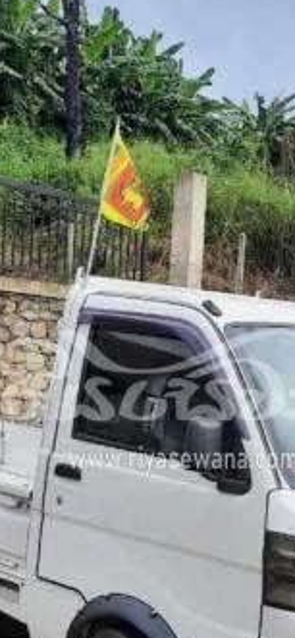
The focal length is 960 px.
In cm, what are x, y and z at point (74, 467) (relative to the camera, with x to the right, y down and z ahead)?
(-31, 63, 402)

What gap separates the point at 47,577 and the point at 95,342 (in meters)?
1.04

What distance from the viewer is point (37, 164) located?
62.3ft

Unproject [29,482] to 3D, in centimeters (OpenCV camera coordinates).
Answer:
(-61, 85, 491)

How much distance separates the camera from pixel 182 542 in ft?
11.6

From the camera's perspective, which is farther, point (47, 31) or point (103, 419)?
point (47, 31)

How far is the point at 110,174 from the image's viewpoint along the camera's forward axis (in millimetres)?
8675

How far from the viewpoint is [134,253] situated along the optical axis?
12168 mm

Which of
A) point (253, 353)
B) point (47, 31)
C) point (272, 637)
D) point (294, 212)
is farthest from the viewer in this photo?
point (47, 31)

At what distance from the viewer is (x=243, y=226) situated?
18.7 m

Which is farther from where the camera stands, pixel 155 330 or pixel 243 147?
pixel 243 147

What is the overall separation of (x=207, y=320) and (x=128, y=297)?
473 mm

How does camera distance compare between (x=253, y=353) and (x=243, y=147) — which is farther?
(x=243, y=147)

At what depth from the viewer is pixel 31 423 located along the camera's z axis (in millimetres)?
6102

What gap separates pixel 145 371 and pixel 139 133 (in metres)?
20.9

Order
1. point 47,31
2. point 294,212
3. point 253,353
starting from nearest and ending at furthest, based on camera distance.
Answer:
1. point 253,353
2. point 294,212
3. point 47,31

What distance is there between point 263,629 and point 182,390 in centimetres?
102

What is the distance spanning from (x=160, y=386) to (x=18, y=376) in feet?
22.8

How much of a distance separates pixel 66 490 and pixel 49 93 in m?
20.9

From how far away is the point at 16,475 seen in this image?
575 centimetres

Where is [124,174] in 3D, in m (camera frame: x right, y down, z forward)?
(-0.20, -1.30, 8.84)

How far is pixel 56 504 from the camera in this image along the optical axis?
4072mm

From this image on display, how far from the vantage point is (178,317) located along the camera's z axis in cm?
394
